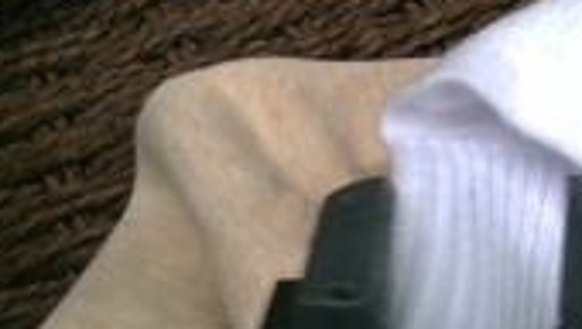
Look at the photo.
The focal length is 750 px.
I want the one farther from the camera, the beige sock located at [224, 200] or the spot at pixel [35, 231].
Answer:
spot at pixel [35, 231]
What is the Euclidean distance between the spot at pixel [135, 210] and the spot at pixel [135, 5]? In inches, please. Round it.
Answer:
2
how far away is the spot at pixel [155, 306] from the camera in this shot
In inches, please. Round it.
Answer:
5
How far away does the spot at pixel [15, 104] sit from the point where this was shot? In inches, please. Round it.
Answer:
7
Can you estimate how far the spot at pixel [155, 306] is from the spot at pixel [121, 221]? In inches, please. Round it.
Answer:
1
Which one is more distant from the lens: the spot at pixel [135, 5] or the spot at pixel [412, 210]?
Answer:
spot at pixel [135, 5]
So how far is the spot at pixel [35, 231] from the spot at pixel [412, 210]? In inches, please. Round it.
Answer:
3
